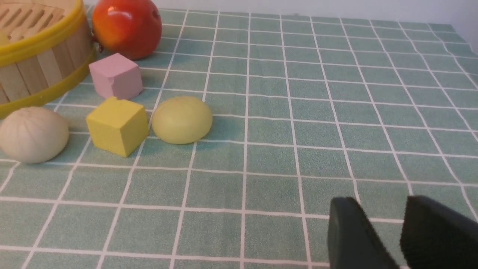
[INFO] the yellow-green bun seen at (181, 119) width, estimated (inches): 2
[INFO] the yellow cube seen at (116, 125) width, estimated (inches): 2
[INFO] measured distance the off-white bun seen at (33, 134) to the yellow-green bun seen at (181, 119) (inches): 5
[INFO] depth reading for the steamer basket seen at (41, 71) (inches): 13
